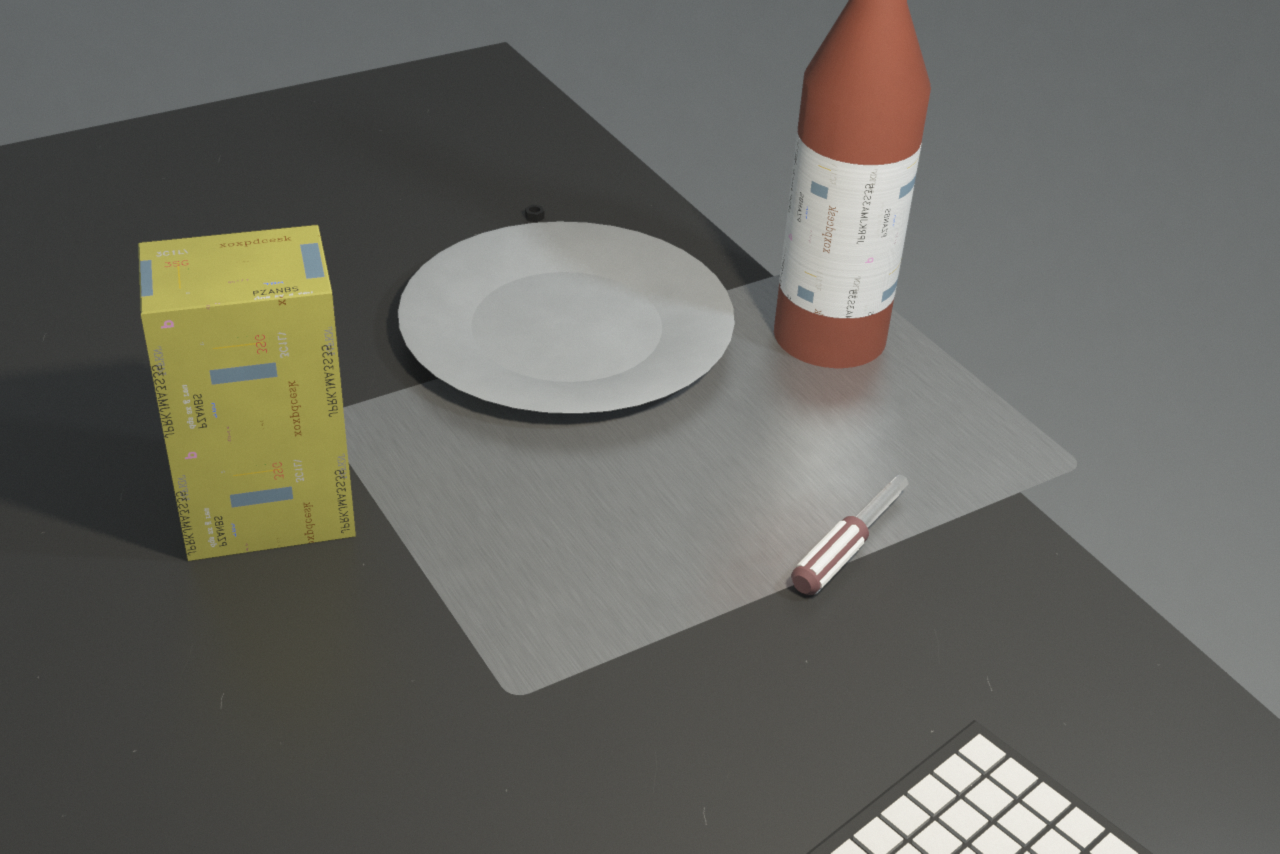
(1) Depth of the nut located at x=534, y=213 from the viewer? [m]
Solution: roughly 1.137 m
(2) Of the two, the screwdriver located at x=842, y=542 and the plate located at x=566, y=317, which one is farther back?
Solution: the plate
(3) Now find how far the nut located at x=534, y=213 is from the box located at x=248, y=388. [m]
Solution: roughly 0.393 m
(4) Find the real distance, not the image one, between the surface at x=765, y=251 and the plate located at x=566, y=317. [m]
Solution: roughly 1.303 m
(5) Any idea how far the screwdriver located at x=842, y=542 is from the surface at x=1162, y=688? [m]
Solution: roughly 0.183 m
